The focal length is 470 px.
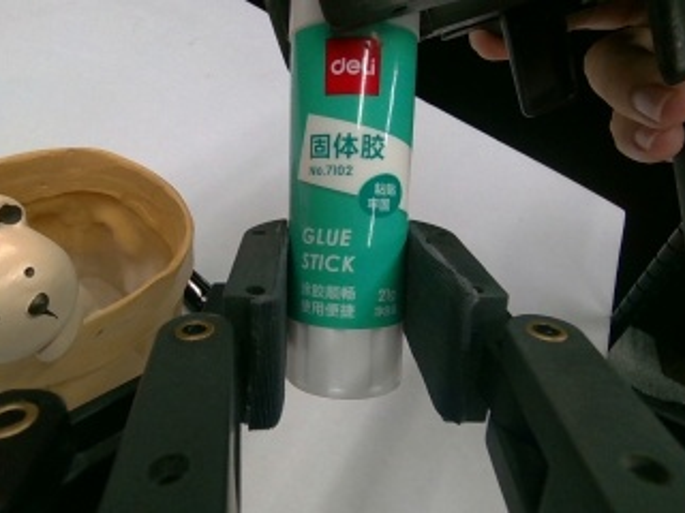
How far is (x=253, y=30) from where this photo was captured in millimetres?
434

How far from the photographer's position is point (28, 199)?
0.145 metres

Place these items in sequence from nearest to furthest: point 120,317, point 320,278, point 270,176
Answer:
point 320,278, point 120,317, point 270,176

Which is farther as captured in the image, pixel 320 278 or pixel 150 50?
pixel 150 50

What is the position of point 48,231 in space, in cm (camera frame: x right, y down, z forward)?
(-10.6, -0.9, 16.0)

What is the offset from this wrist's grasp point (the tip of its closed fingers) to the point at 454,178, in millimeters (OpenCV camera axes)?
(85, -64, 261)

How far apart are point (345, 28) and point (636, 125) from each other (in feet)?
0.323

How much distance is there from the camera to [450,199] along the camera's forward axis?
1.146 feet

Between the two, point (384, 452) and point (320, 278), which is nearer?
point (320, 278)

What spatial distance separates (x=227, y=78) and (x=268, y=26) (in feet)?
0.418

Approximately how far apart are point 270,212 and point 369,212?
0.198 meters

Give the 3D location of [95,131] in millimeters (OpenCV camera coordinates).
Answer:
(-147, -75, 267)

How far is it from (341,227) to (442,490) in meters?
0.158

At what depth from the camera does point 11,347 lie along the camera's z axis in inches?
3.41

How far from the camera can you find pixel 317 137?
0.081 metres

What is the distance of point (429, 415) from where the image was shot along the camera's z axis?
0.714ft

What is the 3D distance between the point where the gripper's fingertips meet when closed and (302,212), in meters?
0.031

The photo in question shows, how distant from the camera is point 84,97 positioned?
28.4 centimetres

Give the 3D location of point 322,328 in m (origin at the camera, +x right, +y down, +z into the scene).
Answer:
(-0.004, 0.013, 0.085)

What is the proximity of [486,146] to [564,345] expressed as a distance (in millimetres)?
392

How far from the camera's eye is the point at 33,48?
0.300 metres

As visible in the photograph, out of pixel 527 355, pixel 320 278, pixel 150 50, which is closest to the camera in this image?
pixel 527 355

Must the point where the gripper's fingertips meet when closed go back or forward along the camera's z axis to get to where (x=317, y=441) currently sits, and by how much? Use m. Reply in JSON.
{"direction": "forward", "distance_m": 0.078}

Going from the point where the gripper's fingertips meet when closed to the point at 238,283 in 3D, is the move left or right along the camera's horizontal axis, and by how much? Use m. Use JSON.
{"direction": "left", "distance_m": 0.019}

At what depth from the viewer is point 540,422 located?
0.058 m

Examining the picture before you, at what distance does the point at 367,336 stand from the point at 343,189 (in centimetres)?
2.7

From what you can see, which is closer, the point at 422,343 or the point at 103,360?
the point at 422,343
